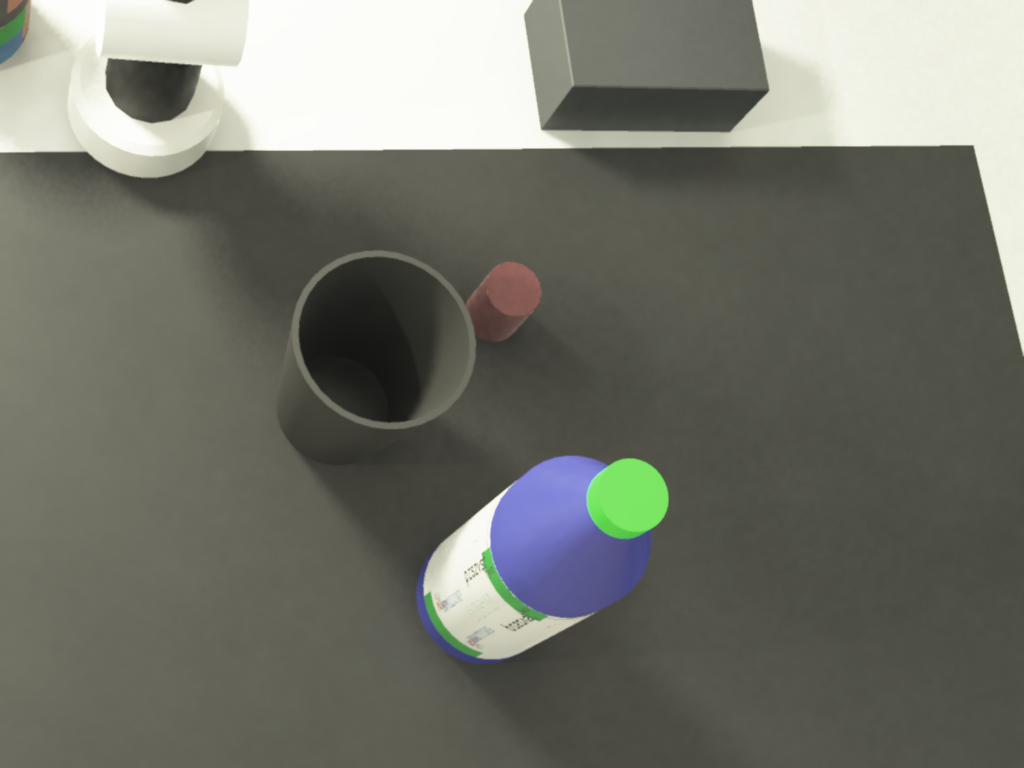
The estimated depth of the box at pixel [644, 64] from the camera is 95.8 centimetres.
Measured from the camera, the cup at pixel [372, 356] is 89.9 centimetres away.
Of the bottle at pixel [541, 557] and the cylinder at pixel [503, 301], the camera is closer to the bottle.
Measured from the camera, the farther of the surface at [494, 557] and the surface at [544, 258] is the surface at [544, 258].
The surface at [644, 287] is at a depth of 98.0 centimetres.
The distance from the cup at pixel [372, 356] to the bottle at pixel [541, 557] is 20.3 centimetres.
